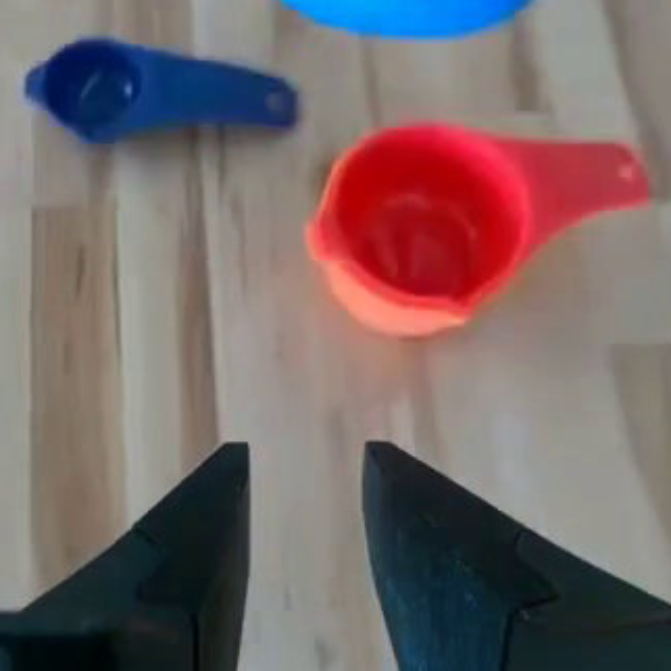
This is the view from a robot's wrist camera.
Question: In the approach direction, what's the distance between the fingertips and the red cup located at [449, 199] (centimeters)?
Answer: Still 21.8 cm.

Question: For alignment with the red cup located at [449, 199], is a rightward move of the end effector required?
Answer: yep

